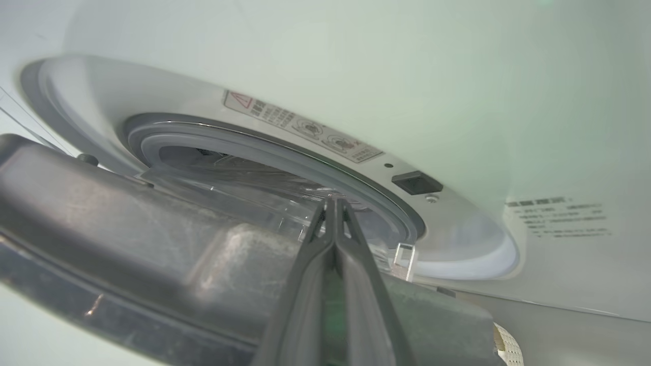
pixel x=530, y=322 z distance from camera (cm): 39.2
